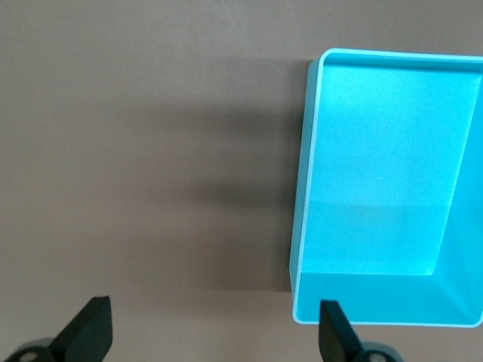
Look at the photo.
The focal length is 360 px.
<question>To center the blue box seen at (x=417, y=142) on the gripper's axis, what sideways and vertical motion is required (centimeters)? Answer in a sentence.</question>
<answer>Move 24.9 centimetres right and 7.4 centimetres up.</answer>
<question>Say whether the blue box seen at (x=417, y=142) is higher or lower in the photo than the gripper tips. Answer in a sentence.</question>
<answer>The blue box seen at (x=417, y=142) is higher in the photo.</answer>
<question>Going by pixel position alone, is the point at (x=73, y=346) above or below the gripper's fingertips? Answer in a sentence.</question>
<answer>The point at (x=73, y=346) appears below the gripper's fingertips in the picture.</answer>
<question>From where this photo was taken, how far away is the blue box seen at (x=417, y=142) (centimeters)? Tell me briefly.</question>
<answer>Roughly 47.2 centimetres from the viewpoint.</answer>
